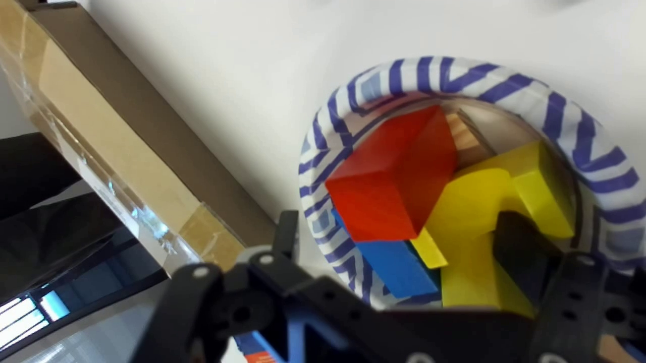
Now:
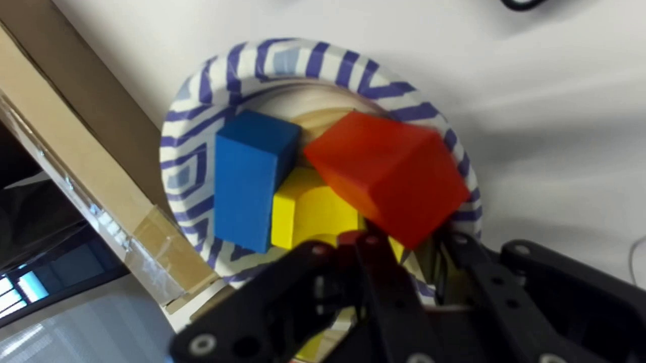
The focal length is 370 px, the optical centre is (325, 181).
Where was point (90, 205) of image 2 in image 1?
[132, 209]
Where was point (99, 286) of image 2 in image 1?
[128, 298]
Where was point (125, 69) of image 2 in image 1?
[162, 76]
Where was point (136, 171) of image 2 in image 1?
[181, 171]
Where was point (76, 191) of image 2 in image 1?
[118, 196]
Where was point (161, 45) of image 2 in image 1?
[199, 49]
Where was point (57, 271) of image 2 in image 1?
[77, 290]
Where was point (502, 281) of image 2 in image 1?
on the gripper
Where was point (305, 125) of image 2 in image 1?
hidden
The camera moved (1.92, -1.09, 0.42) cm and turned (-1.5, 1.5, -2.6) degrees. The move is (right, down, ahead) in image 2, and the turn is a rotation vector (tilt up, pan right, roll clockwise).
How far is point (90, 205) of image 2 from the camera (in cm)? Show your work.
Match in image 1: (132, 209)
Lens distortion: small
Without the rotation = (132, 209) rotated by (1.5, -1.5, 2.6) degrees = (119, 190)
Shift in x = 119 - 90 = 29 px
Pixels from centre = 119 - 325 = -206 px
Depth = (focal length · move right - pixels from centre · move ahead) / shift = (370 · 1.92 - (-206) · 0.42) / 29 = (710.4 - (-86.52)) / 29 = 796.92 / 29 = 27.5 cm
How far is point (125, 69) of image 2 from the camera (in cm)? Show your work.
Match in image 1: (162, 76)
Lens distortion: small
Without the rotation = (162, 76) rotated by (1.5, -1.5, 2.6) degrees = (154, 56)
Shift in x = 154 - 125 = 29 px
Pixels from centre = 154 - 325 = -171 px
Depth = (focal length · move right - pixels from centre · move ahead) / shift = (370 · 1.92 - (-171) · 0.42) / 29 = (710.4 - (-71.82)) / 29 = 782.22 / 29 = 27.0 cm
